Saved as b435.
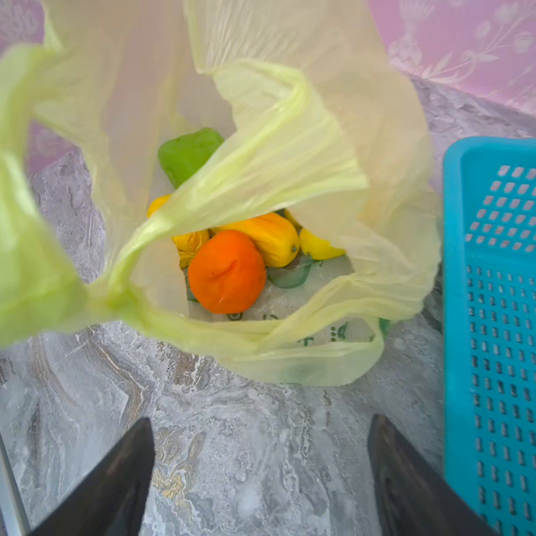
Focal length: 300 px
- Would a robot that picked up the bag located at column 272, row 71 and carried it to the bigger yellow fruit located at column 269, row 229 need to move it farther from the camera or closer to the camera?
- farther
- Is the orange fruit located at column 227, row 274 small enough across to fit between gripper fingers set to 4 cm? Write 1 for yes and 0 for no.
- 0
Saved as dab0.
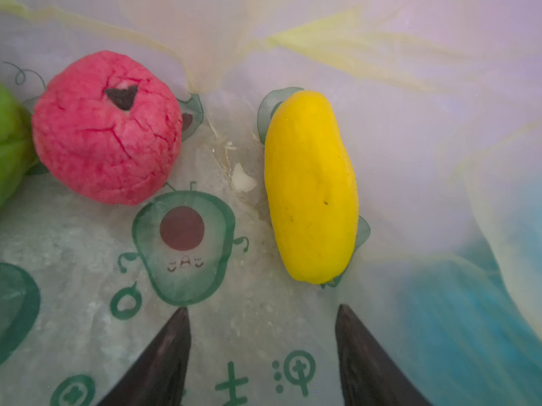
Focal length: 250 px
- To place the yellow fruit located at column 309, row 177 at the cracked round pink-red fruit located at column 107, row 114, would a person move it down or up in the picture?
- up
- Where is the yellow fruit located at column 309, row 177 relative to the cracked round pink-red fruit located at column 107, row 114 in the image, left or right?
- right
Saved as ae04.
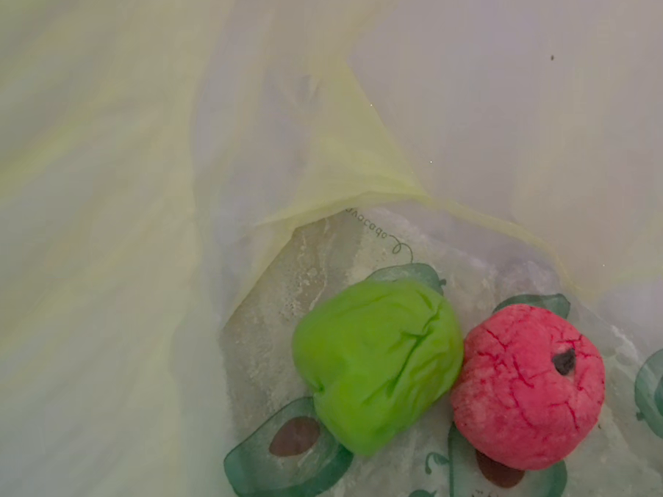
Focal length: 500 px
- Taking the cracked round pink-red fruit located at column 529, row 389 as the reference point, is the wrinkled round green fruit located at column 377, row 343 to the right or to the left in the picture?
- left
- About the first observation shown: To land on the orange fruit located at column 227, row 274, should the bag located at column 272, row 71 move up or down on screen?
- down
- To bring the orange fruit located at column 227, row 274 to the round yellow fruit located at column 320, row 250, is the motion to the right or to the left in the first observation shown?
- right
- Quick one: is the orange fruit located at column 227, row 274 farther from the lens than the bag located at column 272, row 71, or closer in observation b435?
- farther
